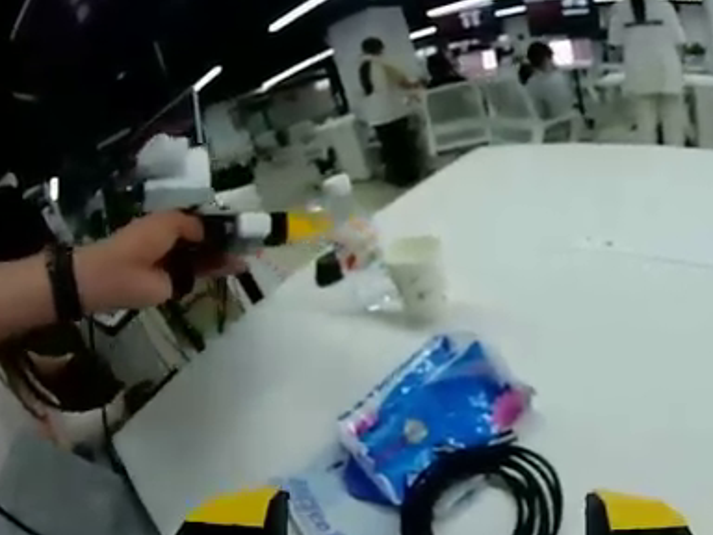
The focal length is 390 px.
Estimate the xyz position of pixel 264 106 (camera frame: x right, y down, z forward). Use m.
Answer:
(-1.366, -2.276, 5.160)

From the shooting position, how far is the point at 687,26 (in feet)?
9.86

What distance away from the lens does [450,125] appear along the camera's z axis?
2897mm

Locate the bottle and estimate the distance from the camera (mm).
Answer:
(353, 236), 472 mm

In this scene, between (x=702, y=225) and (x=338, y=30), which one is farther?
(x=338, y=30)

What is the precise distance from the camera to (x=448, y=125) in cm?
290.1

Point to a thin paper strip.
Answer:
(678, 257)

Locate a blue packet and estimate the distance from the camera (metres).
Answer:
(427, 422), 0.287 metres

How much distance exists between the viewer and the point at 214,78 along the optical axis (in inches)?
197.12

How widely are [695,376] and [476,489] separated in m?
0.22

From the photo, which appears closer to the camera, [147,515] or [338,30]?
[147,515]

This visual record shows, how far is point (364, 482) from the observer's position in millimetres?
278

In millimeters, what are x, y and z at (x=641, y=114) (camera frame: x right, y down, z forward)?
(1926, -1168, 2082)

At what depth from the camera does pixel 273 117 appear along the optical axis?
17.007ft

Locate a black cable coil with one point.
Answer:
(483, 511)

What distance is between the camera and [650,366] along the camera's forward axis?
0.27 m

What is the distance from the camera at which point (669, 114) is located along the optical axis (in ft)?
6.40

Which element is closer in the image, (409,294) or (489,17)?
(409,294)

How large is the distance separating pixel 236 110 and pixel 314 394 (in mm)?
5598

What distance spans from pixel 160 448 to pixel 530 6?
145.30 inches

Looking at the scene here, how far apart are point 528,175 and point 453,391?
2.181 ft
